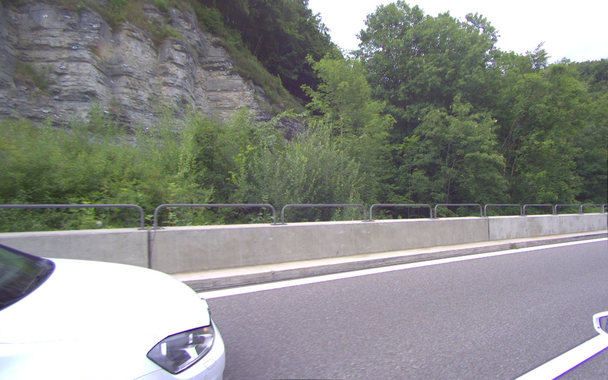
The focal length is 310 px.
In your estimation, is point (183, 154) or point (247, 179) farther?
point (247, 179)

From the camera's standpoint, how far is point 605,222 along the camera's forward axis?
14.8 meters

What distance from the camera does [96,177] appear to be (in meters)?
8.01

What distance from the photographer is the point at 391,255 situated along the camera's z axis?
686cm

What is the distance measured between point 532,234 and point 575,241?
121 centimetres

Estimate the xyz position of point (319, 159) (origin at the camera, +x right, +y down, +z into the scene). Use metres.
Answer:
(0.51, -1.21, 11.77)

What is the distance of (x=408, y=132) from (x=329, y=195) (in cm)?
1794

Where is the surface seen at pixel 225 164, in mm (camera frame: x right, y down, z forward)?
(-3587, -1171, 13833)

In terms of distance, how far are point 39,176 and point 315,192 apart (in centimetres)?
756

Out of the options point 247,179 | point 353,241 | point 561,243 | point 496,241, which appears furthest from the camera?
point 247,179

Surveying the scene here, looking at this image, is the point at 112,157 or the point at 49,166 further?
the point at 112,157

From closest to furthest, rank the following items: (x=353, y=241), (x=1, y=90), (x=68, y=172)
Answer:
(x=353, y=241)
(x=68, y=172)
(x=1, y=90)

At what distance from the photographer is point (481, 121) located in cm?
2097

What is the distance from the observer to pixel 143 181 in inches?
343

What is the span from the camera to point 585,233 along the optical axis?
1192 centimetres

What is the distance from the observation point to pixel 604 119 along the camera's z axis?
134 ft

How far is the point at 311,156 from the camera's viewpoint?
34.6 ft

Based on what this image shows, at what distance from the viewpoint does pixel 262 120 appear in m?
15.0

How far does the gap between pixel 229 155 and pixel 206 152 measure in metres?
1.53

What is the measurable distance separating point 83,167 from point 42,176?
0.91m

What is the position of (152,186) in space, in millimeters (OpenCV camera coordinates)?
(-4220, -140, 8555)

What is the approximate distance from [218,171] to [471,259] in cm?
1029

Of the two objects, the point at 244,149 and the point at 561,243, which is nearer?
the point at 561,243
